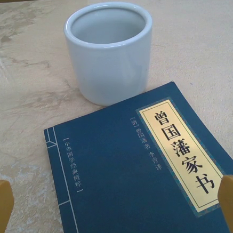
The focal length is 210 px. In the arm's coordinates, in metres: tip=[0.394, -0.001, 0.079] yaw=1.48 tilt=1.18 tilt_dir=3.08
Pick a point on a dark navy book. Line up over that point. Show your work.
Dark navy book: at (129, 181)
Going straight down, the gripper lands at: (121, 221)
Gap right in the picture: about 0.006 m
Gap up in the picture: about 0.027 m
Picture right, in the arm's axes = (cos(yaw), sin(yaw)) = (cos(1.48), sin(1.48)) = (0.091, 0.996)
Picture up, in the arm's axes = (-sin(yaw), cos(yaw)) = (-0.996, 0.091)
Move = gap right * picture right + gap up * picture up = 0.006 * (0.091, 0.996) + 0.027 * (-0.996, 0.091) = (-0.026, 0.008) m
New position = tip + move = (0.394, -0.001) + (-0.026, 0.008) = (0.368, 0.007) m
Distance to move = sqrt((-0.026)^2 + 0.008^2) = 0.027 m
Already lined up (within 0.02 m)? 0.027 >= 0.02, so no
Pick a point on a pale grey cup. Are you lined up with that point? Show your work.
Pale grey cup: at (108, 51)
Going straight down, the gripper lands at: (121, 221)
Gap right in the picture: about -0.005 m
Gap up in the picture: about 0.104 m
Picture right, in the arm's axes = (cos(yaw), sin(yaw)) = (cos(1.48), sin(1.48)) = (0.091, 0.996)
Picture up, in the arm's axes = (-sin(yaw), cos(yaw)) = (-0.996, 0.091)
Move = gap right * picture right + gap up * picture up = -0.005 * (0.091, 0.996) + 0.104 * (-0.996, 0.091) = (-0.104, 0.004) m
New position = tip + move = (0.394, -0.001) + (-0.104, 0.004) = (0.290, 0.003) m
Distance to move = sqrt((-0.104)^2 + 0.004^2) = 0.104 m
Lined up (within 0.02 m)? 0.104 >= 0.02, so no
